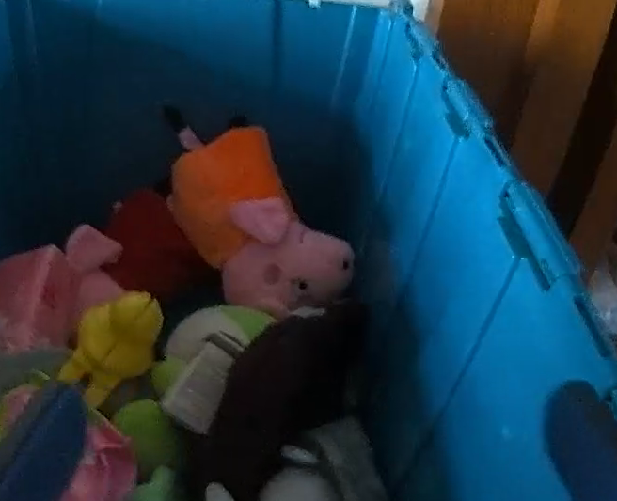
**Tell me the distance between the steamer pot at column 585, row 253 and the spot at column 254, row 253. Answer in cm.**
no steamer pot visible

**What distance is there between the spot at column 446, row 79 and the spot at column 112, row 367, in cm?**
27.9 cm

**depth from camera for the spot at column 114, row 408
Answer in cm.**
34.8 cm

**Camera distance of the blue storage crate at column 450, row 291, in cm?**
30.2 cm

